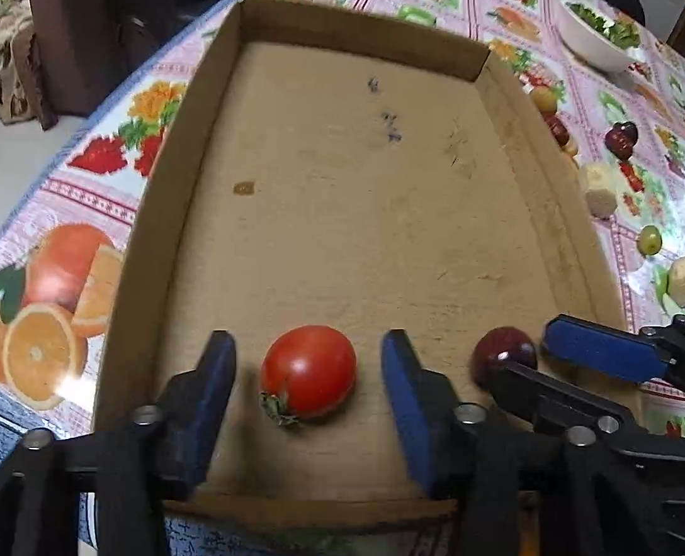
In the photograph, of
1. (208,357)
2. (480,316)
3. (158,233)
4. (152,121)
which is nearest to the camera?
(208,357)

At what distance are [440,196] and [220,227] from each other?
0.118 meters

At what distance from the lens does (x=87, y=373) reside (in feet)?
0.426

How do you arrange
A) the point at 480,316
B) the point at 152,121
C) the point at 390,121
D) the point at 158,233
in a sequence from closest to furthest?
the point at 158,233
the point at 480,316
the point at 152,121
the point at 390,121

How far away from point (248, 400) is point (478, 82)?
287 mm

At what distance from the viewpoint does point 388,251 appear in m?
0.182

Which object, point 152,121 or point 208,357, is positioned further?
point 152,121

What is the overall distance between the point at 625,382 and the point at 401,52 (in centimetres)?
26.8

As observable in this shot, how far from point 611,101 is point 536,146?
260 mm

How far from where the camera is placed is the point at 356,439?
139mm

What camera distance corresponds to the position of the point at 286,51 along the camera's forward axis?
249 millimetres

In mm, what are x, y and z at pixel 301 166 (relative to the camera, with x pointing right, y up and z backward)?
(-21, 58, -196)

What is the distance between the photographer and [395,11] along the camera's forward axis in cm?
32.7

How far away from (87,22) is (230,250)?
4.348 ft

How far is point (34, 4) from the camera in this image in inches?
27.33

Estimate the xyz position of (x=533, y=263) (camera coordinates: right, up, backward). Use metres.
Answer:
(0.107, 0.006, -0.198)

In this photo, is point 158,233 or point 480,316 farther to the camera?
point 480,316

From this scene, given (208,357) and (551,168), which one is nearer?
(208,357)

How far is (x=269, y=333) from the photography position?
0.153 meters

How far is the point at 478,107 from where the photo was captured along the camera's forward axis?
0.865 ft

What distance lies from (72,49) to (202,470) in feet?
4.578

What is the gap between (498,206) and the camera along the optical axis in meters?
0.213

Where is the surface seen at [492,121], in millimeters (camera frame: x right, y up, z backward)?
(115, 114, -259)
